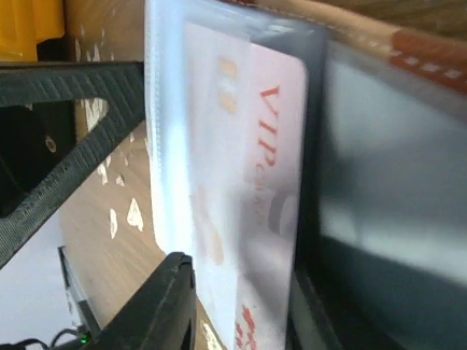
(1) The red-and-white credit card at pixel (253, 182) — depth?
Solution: 8.8 centimetres.
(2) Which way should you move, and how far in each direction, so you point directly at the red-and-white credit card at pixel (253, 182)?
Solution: Right by 0.3 centimetres / up by 2.3 centimetres.
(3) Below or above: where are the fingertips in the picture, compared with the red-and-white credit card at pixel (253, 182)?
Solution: Below.
